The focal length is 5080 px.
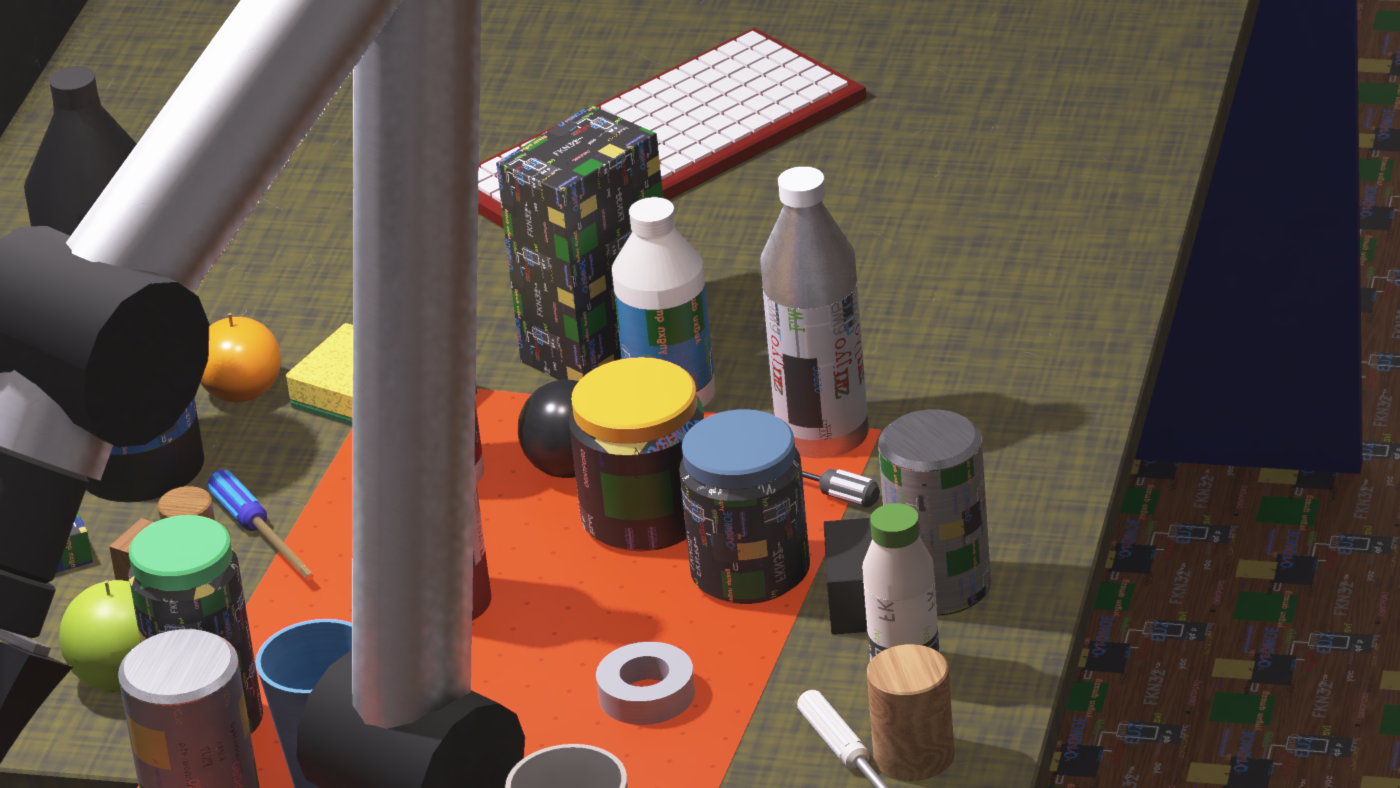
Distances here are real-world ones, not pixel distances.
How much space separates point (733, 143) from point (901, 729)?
2.471 ft

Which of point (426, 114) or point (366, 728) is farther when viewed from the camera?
point (366, 728)

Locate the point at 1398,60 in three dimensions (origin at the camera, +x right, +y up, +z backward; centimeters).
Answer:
(74.1, 35.4, -538.8)

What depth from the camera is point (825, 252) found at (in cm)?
335.6

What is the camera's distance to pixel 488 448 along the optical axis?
3479 mm

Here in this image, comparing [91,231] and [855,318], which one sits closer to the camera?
[91,231]

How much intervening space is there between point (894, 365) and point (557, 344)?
0.768 ft

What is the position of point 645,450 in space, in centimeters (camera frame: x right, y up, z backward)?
(-3.6, -3.7, -331.4)

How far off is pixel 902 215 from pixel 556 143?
31.7cm

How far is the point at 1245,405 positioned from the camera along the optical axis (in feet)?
15.63

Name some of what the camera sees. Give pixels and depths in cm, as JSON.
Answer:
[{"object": "can", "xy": [187, 712], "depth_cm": 310.0}, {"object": "bottle", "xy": [813, 322], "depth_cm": 337.4}]

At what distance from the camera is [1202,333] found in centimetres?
472.7

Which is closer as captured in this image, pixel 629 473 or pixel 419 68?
pixel 419 68

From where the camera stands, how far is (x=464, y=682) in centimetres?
302.1

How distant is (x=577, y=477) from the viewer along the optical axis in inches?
132.33

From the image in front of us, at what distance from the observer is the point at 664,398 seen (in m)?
3.33

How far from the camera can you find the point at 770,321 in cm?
339.4

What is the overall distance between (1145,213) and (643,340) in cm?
42.0
